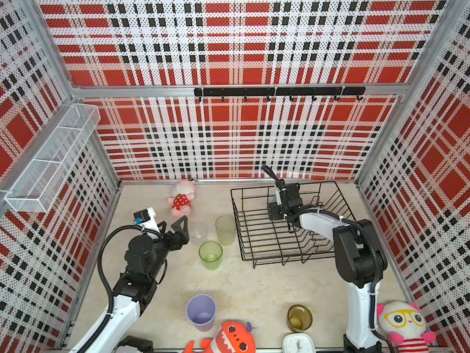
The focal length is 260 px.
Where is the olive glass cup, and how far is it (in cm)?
(299, 319), 83.4 cm
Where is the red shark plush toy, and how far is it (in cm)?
(235, 342), 71.0 cm
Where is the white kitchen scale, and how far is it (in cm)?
(300, 349), 75.1 cm
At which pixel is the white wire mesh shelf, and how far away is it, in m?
(37, 187), 0.703 m
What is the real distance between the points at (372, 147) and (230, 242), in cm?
74.2
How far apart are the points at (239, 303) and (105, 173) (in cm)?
82.6
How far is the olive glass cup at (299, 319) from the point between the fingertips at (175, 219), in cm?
51.3
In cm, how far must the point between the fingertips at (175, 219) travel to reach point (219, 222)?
20.9
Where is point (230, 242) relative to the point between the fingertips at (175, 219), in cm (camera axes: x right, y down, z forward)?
17.5, 10.1, 21.9
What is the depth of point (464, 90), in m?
0.723
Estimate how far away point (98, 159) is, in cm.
111.5
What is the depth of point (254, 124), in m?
1.063
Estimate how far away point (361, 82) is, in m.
0.909
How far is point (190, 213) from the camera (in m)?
1.084
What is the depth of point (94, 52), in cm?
82.6
